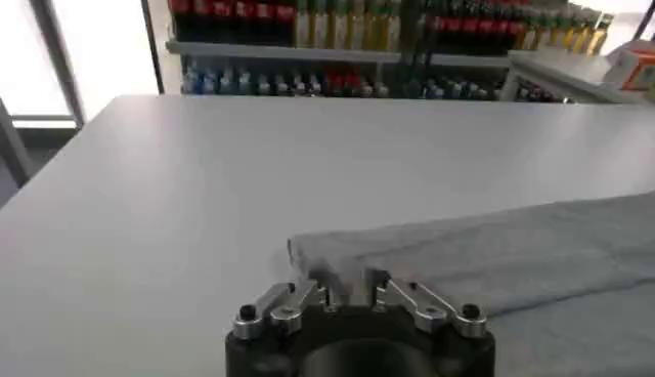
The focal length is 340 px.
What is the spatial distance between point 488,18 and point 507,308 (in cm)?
146.0

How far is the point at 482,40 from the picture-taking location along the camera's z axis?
4.654 ft

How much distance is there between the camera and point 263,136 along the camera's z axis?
49.3 centimetres

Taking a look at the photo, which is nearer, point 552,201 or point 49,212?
point 49,212

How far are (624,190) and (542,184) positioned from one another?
4.59 inches

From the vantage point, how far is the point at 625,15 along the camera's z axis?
183.3 centimetres

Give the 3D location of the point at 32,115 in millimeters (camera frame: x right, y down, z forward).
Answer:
(-1658, -435, 1876)

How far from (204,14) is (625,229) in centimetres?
129.6

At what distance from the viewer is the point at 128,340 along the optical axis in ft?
0.740

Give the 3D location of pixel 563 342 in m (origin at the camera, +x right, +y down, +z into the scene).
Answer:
(0.174, 0.111, 0.247)

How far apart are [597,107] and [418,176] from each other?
62.4 cm

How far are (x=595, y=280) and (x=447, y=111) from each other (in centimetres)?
42.0

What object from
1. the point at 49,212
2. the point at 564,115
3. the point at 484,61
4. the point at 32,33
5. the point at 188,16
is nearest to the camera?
the point at 49,212

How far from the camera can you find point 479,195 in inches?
16.17

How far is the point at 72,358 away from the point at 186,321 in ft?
0.226

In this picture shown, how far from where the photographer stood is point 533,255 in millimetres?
318

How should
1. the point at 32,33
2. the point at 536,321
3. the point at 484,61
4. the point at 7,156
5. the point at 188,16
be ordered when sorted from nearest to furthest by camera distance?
the point at 536,321, the point at 7,156, the point at 188,16, the point at 484,61, the point at 32,33

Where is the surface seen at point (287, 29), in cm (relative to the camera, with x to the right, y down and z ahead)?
(-15.6, -61.6, 126.6)

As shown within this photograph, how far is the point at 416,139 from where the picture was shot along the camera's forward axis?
530mm

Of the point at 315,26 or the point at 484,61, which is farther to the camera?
the point at 484,61

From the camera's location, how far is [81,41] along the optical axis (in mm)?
1713

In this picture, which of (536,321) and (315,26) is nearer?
(536,321)

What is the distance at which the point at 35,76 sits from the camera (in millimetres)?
1767
